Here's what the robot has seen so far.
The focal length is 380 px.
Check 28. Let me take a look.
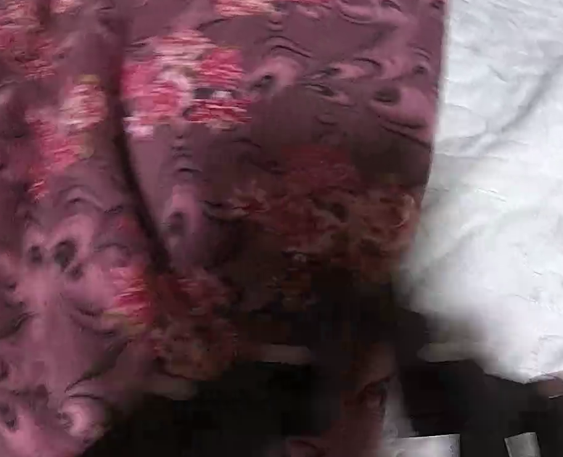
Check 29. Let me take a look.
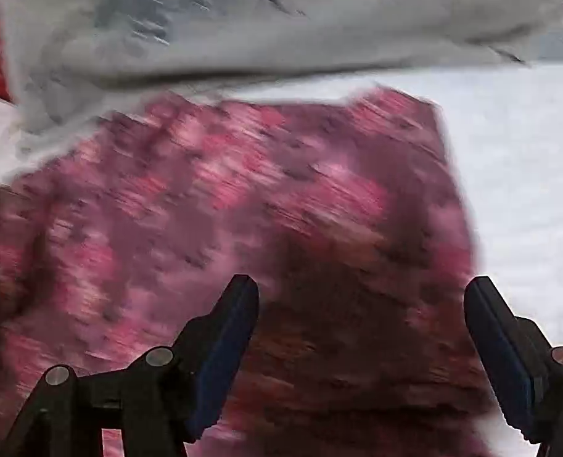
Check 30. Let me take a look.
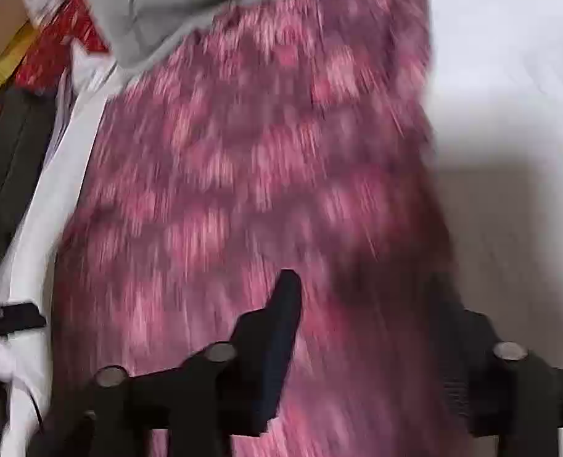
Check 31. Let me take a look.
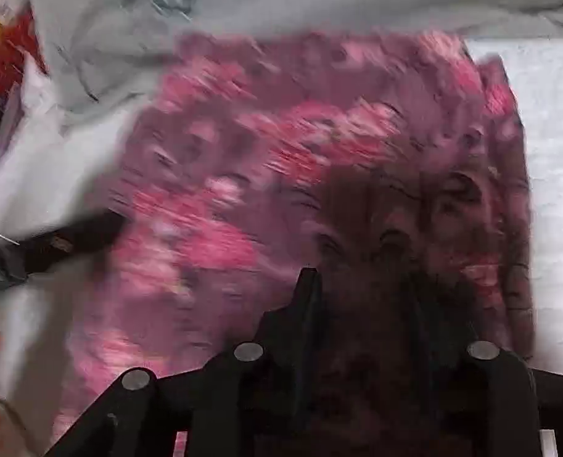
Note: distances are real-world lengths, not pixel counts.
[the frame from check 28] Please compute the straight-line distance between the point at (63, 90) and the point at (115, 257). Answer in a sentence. The direct distance between the point at (63, 90) and the point at (115, 257) works out to 72mm.
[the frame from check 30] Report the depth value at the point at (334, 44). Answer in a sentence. The point at (334, 44) appears at a camera distance of 252mm.
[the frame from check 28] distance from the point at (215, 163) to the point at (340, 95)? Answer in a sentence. A straight line from the point at (215, 163) to the point at (340, 95) would be 49mm long.
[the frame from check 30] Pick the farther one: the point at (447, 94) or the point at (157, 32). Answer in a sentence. When the point at (447, 94) and the point at (157, 32) are compared by camera distance, the farther is the point at (157, 32).
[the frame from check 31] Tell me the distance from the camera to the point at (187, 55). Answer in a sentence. The point at (187, 55) sits 227mm from the camera.
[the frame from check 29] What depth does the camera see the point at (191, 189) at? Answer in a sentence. From the lens, the point at (191, 189) is about 239mm away.
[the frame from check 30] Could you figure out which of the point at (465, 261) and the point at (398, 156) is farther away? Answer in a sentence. Of the point at (465, 261) and the point at (398, 156), the one sitting further away is the point at (398, 156).
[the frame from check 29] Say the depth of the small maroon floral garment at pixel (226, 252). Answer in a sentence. From where the picture was taken, the small maroon floral garment at pixel (226, 252) is about 203mm away.
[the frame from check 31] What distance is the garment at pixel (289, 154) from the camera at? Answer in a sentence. From the lens, the garment at pixel (289, 154) is about 147mm away.
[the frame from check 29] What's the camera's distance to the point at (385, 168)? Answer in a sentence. The range from the camera to the point at (385, 168) is 189mm.
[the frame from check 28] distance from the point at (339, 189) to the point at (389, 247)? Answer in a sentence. The vector from the point at (339, 189) to the point at (389, 247) has a length of 23mm.
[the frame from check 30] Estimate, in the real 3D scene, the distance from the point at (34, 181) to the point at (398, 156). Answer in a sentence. The distance from the point at (34, 181) to the point at (398, 156) is 811mm.
